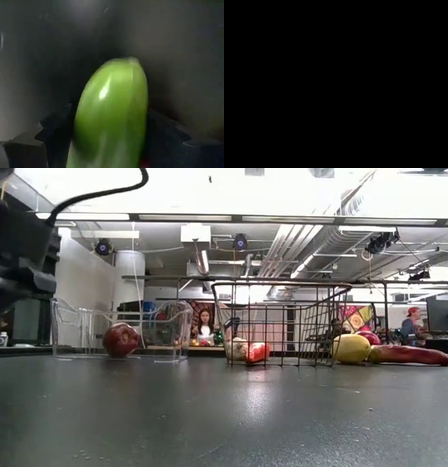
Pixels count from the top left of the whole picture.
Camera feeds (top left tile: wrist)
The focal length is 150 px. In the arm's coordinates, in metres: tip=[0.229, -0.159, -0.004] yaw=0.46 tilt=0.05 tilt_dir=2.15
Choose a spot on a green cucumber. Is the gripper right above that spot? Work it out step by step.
Green cucumber: at (112, 112)
Where the gripper would land: (105, 111)
Error right in the picture ≈ 0.000 m
Error up in the picture ≈ 0.014 m
Picture right, in the arm's axes = (cos(yaw), sin(yaw)) = (cos(0.46), sin(0.46)) = (0.896, 0.444)
Picture up, in the arm's axes = (-sin(yaw), cos(yaw)) = (-0.444, 0.896)
Move = error right × picture right + error up × picture up = 0.000 × (0.896, 0.444) + 0.014 × (-0.444, 0.896) = (-0.006, 0.013) m
Target = tip + move = (0.229, -0.159) + (-0.006, 0.013) = (0.223, -0.146) m
Distance to move = √((-0.006)² + 0.013²) = 0.014 m
Lined up (within 0.02 m)? 0.014 < 0.02, so yes
